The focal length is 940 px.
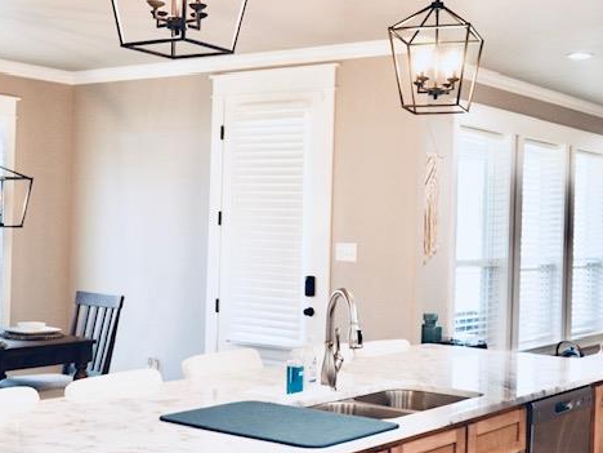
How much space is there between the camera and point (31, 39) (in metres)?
6.09

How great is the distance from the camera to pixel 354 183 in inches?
236

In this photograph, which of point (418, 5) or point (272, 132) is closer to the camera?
point (418, 5)

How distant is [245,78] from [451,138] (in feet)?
4.97

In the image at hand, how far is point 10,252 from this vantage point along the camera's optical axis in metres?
7.06

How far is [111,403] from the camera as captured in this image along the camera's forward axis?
2.80m

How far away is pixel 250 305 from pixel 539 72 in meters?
2.70

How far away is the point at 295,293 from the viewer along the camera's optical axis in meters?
6.24

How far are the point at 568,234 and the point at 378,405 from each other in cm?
561

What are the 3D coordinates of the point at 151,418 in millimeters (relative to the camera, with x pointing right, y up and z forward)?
(-413, -528, 2586)

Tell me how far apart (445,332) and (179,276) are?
1.97 metres

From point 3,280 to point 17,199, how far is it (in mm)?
626

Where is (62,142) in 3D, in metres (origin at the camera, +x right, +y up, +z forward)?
(-1.89, 0.66, 7.42)

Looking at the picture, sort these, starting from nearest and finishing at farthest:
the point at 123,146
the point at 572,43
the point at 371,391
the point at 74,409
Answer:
the point at 74,409, the point at 371,391, the point at 572,43, the point at 123,146

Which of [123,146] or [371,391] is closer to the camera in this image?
[371,391]

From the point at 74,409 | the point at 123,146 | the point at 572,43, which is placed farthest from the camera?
the point at 123,146

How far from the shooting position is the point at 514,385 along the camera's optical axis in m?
3.41

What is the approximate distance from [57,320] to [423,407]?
15.4ft

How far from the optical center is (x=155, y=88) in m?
7.03

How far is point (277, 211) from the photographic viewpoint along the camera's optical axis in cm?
631

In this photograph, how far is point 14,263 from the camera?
7.09m

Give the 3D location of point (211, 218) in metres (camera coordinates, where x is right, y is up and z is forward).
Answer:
(-0.63, 0.05, 6.65)

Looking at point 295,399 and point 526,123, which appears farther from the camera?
point 526,123
